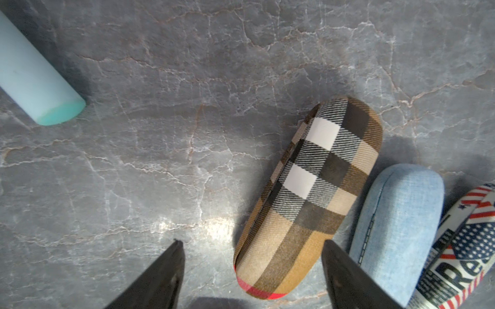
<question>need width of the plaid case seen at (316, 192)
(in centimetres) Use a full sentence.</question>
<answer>The width across the plaid case seen at (316, 192) works out to 6.1 centimetres.</answer>
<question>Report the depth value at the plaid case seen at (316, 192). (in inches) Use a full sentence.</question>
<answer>The z-distance from the camera to the plaid case seen at (316, 192) is 4.5 inches.</answer>
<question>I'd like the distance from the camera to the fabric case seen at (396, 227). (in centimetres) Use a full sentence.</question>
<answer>From the lens, the fabric case seen at (396, 227) is about 13.5 centimetres away.</answer>
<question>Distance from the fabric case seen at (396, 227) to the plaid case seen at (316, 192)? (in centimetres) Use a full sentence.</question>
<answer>The direct distance between the plaid case seen at (316, 192) and the fabric case seen at (396, 227) works out to 7.9 centimetres.</answer>
